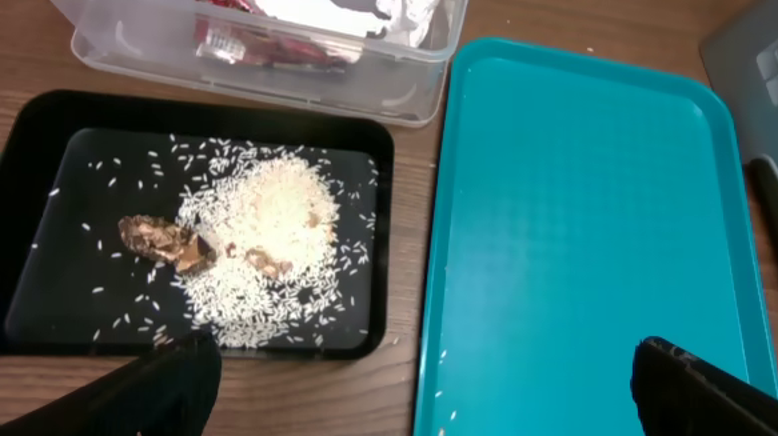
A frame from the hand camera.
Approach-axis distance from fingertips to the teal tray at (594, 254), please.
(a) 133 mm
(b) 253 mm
(b)
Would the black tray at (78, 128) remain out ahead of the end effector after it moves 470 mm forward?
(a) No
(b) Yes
(a)
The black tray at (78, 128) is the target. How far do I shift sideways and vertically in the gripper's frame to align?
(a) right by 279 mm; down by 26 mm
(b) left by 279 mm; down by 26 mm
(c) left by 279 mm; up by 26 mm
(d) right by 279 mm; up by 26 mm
(b)
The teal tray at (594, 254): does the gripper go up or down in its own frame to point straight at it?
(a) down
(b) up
(a)
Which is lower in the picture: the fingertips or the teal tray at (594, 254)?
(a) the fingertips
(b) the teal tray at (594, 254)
(a)
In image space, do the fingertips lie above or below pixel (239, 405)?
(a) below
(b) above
(b)
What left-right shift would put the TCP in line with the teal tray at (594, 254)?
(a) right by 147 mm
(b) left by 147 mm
(a)
